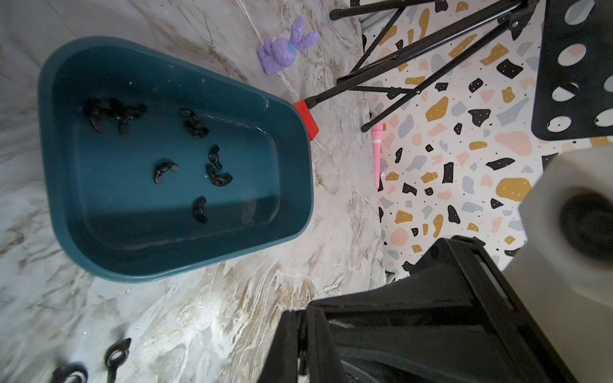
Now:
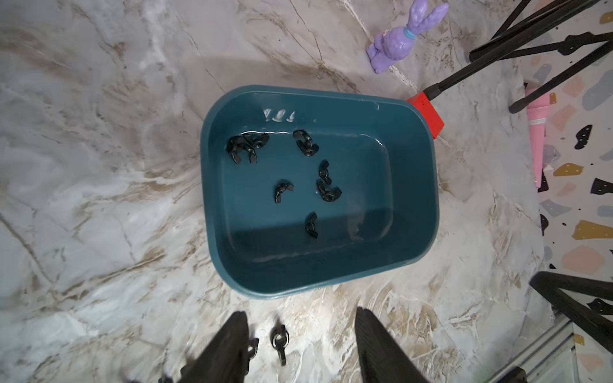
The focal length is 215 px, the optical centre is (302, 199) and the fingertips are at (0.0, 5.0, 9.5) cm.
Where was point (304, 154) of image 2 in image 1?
[192, 135]
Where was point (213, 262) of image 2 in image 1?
[64, 249]
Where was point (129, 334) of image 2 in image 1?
out of view
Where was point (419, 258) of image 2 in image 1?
[298, 234]
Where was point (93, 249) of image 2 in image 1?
out of view
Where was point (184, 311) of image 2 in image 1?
[1, 325]
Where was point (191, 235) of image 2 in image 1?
[16, 219]
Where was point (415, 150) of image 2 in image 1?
[297, 147]
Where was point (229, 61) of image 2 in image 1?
[88, 5]
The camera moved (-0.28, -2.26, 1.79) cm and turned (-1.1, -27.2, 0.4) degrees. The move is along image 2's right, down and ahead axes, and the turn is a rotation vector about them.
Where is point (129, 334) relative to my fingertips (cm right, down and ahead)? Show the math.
Same point in image 1: out of view, so can't triangulate
Depth: about 19.1 cm
Right of the camera: about -15.5 cm
Down from the camera: about 11.3 cm
Offset = (right, down, depth) - fingertips = (-15.5, 11.3, 19.1) - (0.0, 5.0, 9.5) = (-15.5, 6.3, 9.6) cm
Is that point where the fingertips would close? no
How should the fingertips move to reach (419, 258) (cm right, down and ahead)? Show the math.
Same point in image 1: (298, 234)
Lens distortion: small, but non-square pixels can throw off triangulation
Depth: about 22.9 cm
Right of the camera: about 12.5 cm
Down from the camera: about 5.8 cm
Offset = (right, down, depth) - fingertips = (12.5, 5.8, 22.9) - (0.0, 5.0, 9.5) = (12.5, 0.8, 13.4) cm
Is that point where the fingertips would close? no
